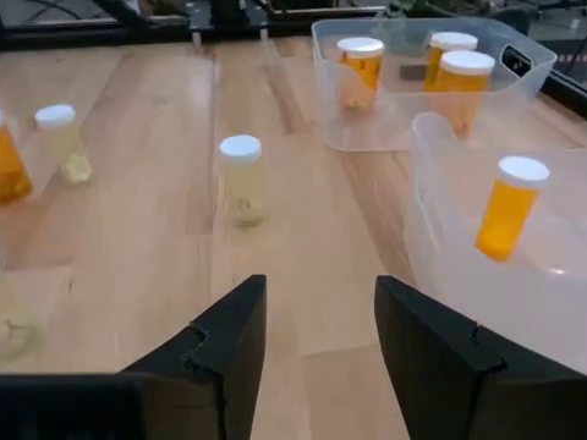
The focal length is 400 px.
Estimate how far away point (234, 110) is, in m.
0.439
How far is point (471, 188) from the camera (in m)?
0.317
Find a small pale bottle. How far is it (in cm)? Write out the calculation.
Pixel: (55, 116)
Opposite edges: (52, 105), (77, 182)
Span in the image = sqrt((77 - 52)**2 + (182 - 105)**2) = 81 px
True span ~ 6.4 cm
Depth = focal length * true span / span in the image = 400 * 6.4 / 81 = 31.6 cm
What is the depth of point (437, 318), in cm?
7.8
